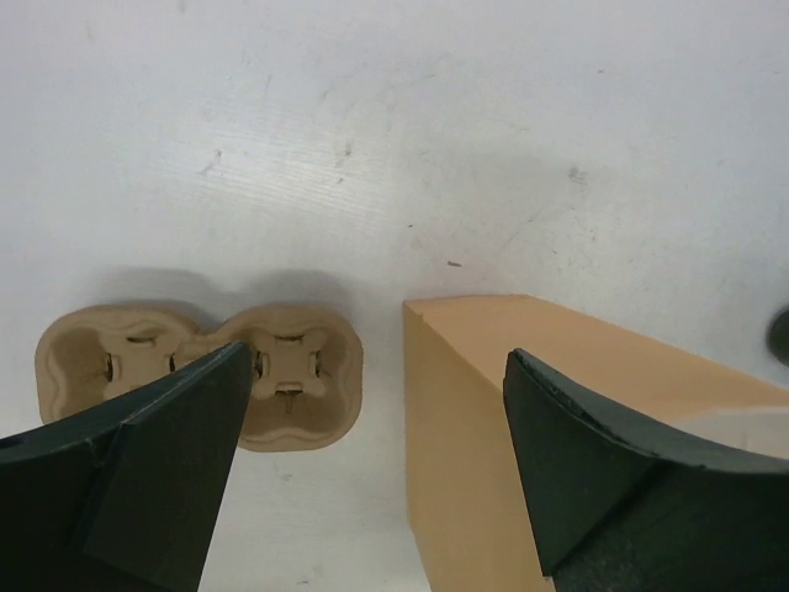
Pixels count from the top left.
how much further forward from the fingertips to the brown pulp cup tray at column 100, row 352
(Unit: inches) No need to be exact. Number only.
4
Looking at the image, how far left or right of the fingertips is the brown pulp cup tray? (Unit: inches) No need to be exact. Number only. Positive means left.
+8
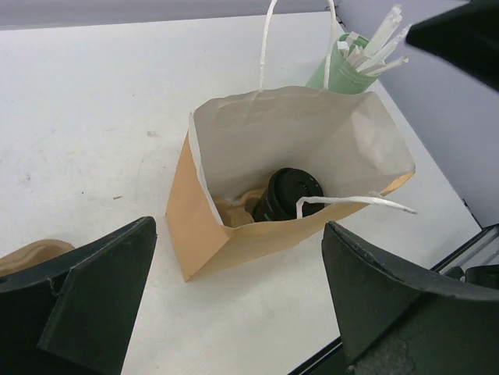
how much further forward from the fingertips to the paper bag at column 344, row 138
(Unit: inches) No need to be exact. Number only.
9
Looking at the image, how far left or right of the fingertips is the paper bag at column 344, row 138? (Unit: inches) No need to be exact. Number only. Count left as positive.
-5
